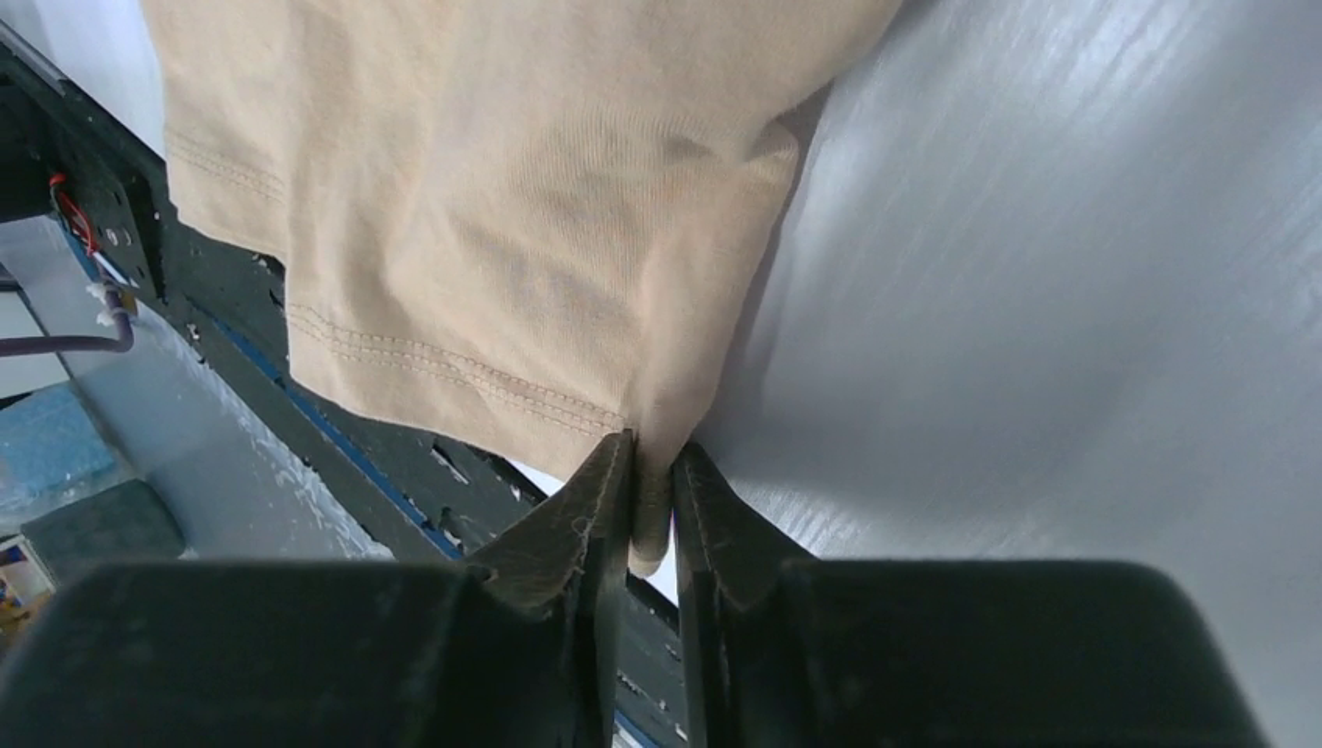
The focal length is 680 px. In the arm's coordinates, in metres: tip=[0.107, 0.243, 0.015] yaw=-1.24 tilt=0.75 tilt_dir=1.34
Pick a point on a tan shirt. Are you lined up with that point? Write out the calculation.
Tan shirt: at (515, 187)
Where the gripper would land if lowered straight down: (665, 442)
Offset right in the picture ≈ -0.026 m
Offset up in the picture ≈ 0.057 m
Picture right, in the arm's axes = (cos(yaw), sin(yaw)) = (cos(-1.24), sin(-1.24)) = (0.325, -0.946)
Picture up, in the arm's axes = (-sin(yaw), cos(yaw)) = (0.946, 0.325)
Move = offset right × picture right + offset up × picture up = -0.026 × (0.325, -0.946) + 0.057 × (0.946, 0.325) = (0.045, 0.043) m
Target = tip + move = (0.107, 0.243) + (0.045, 0.043) = (0.152, 0.286) m
Length of the move = √(0.045² + 0.043²) = 0.062 m
Lined up (within 0.02 m)? 0.062 ≥ 0.02, so no
